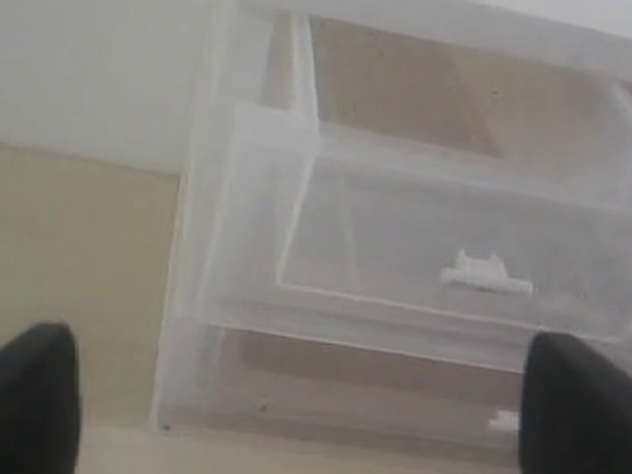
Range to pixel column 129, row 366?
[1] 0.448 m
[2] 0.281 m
[1] 0.448 m
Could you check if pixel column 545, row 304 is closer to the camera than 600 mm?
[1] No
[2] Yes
[2] Yes
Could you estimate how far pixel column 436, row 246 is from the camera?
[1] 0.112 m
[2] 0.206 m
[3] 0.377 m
[3] 0.377 m
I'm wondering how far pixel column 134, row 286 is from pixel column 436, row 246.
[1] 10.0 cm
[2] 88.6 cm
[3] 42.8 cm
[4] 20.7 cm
[4] 20.7 cm
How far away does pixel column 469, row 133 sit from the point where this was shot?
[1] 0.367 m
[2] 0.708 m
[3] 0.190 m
[1] 0.367 m
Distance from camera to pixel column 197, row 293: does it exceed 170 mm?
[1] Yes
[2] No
[1] Yes
